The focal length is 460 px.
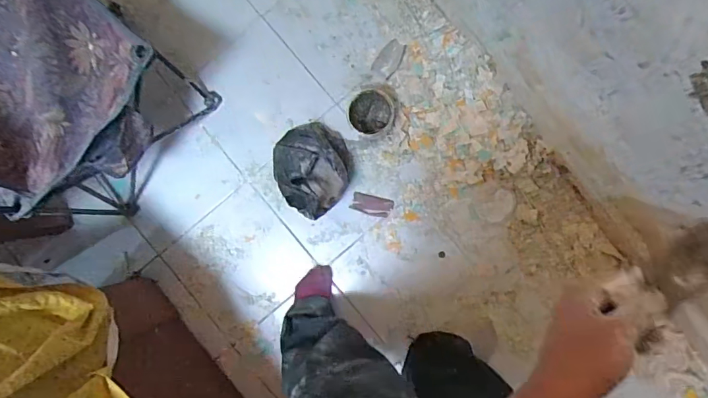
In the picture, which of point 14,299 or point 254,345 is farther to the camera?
point 254,345

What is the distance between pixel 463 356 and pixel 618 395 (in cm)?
39.4

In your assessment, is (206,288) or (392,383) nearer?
(392,383)

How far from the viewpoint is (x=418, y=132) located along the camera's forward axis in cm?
112.8

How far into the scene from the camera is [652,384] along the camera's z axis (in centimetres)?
110.9

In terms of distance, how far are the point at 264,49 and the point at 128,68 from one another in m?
0.42

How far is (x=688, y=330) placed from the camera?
3.517 feet

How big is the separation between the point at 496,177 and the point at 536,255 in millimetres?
215

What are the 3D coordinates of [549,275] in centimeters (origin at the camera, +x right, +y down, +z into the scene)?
(47.3, 18.4, 110.8)

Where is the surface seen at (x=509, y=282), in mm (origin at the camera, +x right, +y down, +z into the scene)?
(380, 204, 1122)

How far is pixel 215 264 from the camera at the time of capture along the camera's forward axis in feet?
3.79

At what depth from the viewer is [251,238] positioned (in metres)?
1.16

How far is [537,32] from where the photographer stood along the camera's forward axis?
2.835 ft

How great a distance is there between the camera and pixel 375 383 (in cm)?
68.5

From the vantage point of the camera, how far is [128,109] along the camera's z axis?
2.879 feet

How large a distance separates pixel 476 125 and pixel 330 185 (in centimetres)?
37.7

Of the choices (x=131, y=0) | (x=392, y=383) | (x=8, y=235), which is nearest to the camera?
(x=392, y=383)

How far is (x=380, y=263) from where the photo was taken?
1142 millimetres

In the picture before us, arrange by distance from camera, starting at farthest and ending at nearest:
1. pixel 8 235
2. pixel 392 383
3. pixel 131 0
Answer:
pixel 131 0
pixel 8 235
pixel 392 383

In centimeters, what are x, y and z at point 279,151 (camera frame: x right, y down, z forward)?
(-18.0, -11.4, 110.9)

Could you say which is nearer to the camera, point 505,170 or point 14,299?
point 14,299

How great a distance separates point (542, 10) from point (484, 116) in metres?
0.31

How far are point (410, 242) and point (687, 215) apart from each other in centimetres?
56.6
